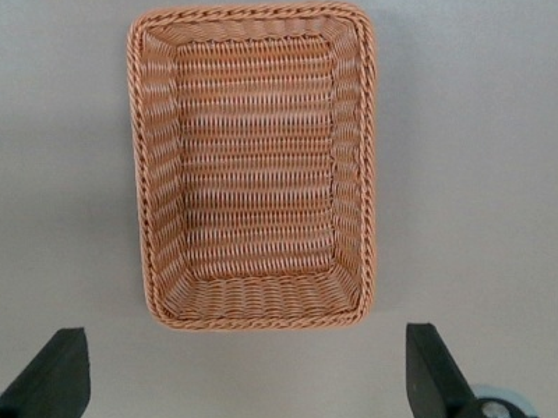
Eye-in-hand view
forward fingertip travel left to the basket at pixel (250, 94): 44.5 cm.
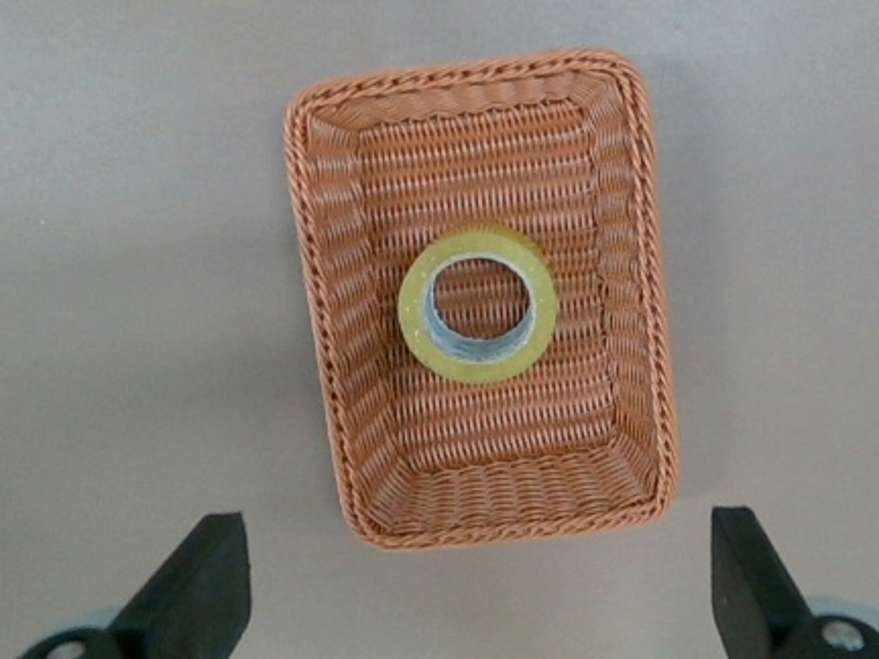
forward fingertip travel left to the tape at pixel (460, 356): 40.0 cm.
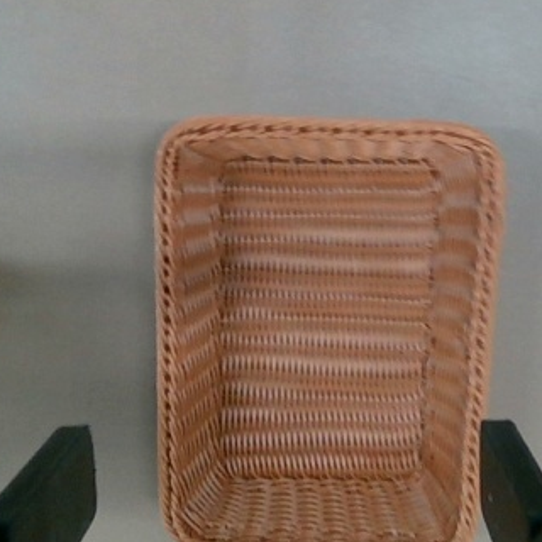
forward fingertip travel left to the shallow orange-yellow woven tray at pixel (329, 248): 36.5 cm.
